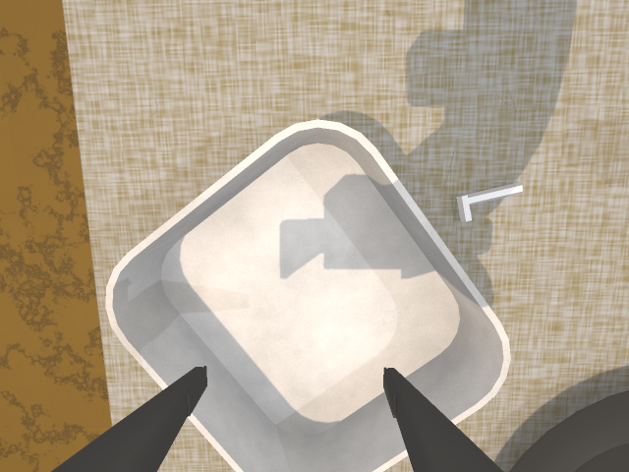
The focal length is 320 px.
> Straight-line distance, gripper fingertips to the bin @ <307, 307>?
The fingertips are 8.9cm from the bin @ <307, 307>.
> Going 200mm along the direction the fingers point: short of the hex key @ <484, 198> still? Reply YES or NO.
NO
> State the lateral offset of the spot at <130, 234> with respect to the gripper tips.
12.0cm to the left, roughly.
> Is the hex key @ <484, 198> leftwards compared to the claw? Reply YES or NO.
NO
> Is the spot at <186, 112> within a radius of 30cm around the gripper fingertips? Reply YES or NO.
YES
